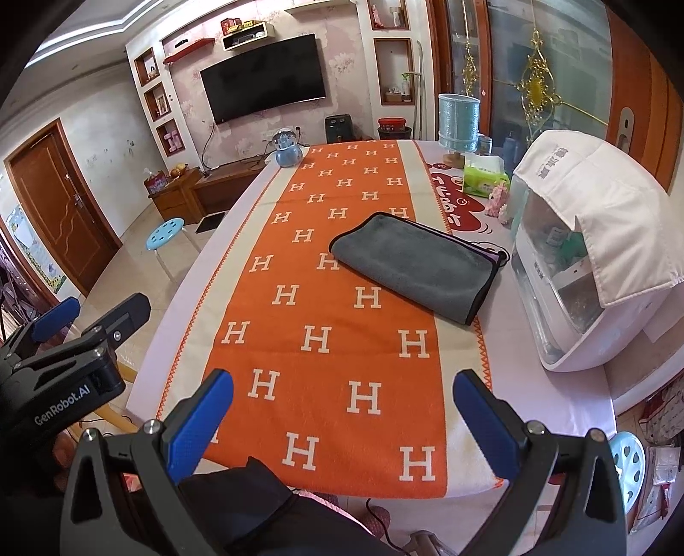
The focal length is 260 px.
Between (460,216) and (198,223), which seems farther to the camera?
(198,223)

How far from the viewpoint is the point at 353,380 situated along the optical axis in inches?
13.88

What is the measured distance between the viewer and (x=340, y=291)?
0.46 metres

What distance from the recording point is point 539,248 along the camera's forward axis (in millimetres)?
313

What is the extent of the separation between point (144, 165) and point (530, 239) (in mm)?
4175

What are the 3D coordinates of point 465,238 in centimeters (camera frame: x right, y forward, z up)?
(26.5, 51.5, 12.0)

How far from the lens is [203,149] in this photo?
2179mm

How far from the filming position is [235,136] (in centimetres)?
209.5

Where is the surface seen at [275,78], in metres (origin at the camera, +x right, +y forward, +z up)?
(-0.581, 1.617, 1.850)

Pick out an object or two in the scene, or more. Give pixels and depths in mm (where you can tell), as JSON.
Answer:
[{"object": "white appliance", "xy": [598, 265]}, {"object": "blue globe ornament", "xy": [287, 150], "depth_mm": 863}, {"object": "blue lamp", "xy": [458, 124], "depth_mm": 624}, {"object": "tissue pack", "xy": [484, 177], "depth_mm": 578}, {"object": "runner", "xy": [325, 342], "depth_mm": 400}]

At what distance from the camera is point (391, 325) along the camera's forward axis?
40.2 centimetres

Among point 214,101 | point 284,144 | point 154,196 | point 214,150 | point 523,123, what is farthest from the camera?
point 214,150

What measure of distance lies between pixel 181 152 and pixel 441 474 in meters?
3.14

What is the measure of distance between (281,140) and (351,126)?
4.298ft

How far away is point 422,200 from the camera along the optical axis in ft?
2.06

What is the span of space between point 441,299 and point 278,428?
1.015 ft

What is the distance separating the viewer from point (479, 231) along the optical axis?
52.7 centimetres

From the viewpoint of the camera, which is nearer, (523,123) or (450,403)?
(450,403)
